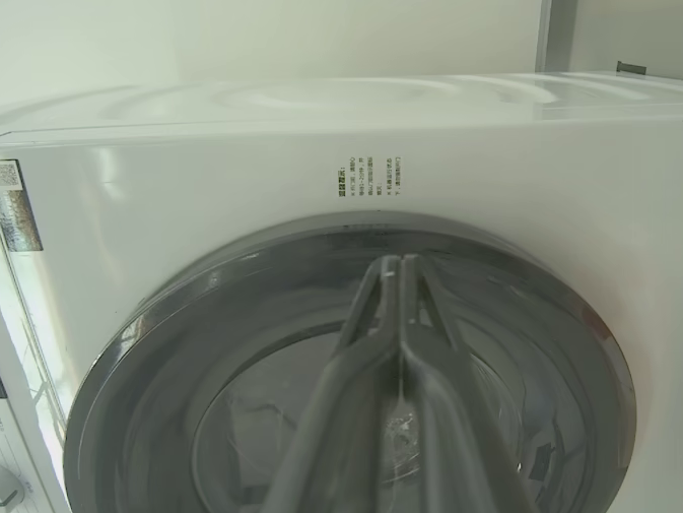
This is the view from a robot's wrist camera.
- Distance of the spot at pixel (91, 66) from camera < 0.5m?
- No.
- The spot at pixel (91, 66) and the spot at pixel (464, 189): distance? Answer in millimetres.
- 783mm or so.
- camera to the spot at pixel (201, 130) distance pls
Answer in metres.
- It's 0.377m away.
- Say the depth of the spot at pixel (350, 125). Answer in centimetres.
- It's 37.3cm away.
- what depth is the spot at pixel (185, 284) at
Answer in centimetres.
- 38.2cm, roughly.
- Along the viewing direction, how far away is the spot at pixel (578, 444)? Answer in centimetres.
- Estimated at 43.4cm.
